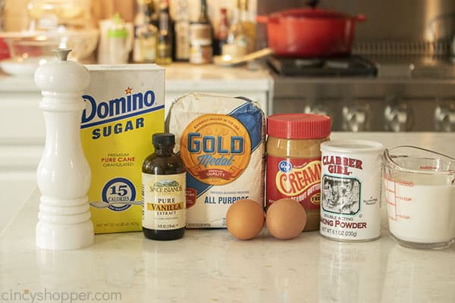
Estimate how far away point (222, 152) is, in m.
1.237
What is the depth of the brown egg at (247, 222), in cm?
118.9
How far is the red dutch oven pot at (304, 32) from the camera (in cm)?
275.8
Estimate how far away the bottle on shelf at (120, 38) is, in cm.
294.8
